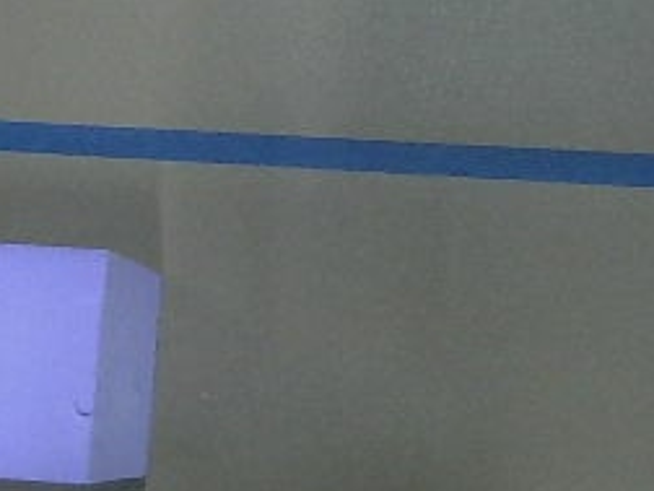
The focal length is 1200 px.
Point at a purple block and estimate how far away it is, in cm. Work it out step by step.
Position in the image: (16, 349)
Opposite edges: (3, 476), (21, 245)
Apparent size = sqrt((21 - 3)**2 + (476 - 245)**2) = 232 px
Real size ~ 5.8 cm
Depth = focal length * real size / apparent size = 1200 * 5.8 / 232 = 30.0 cm
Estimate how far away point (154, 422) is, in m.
0.37
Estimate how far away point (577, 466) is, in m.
0.36
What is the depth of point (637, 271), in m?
0.36
